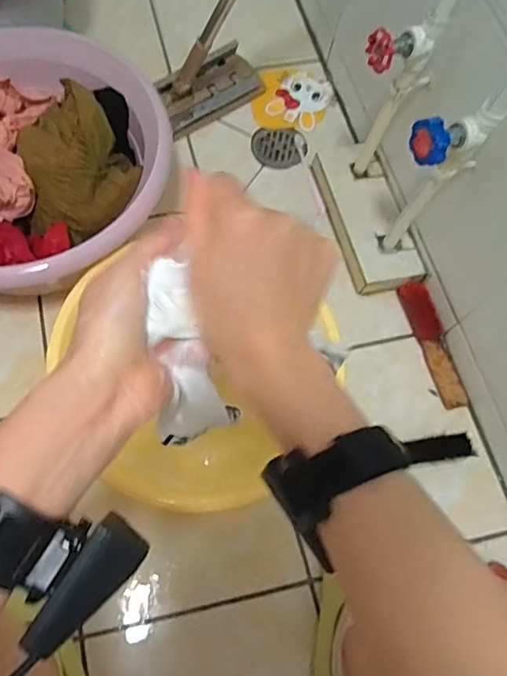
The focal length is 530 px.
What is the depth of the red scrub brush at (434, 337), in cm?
84.9
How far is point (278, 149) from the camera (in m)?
1.007
